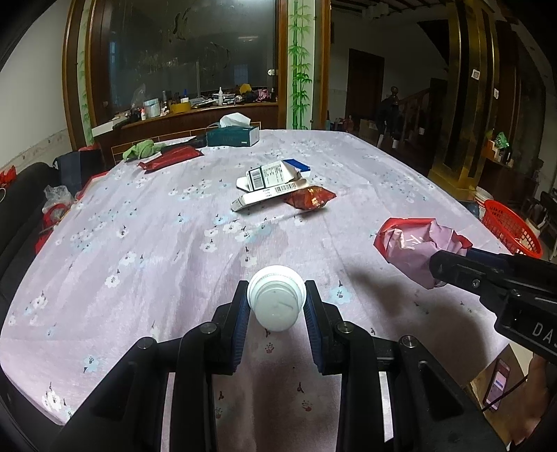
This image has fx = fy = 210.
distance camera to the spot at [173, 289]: 189 mm
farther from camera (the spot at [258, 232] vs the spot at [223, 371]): the spot at [258, 232]
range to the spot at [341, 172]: 427 mm
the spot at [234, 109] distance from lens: 998 mm
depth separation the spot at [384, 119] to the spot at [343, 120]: 1374 mm
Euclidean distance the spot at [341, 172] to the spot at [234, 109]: 858 mm
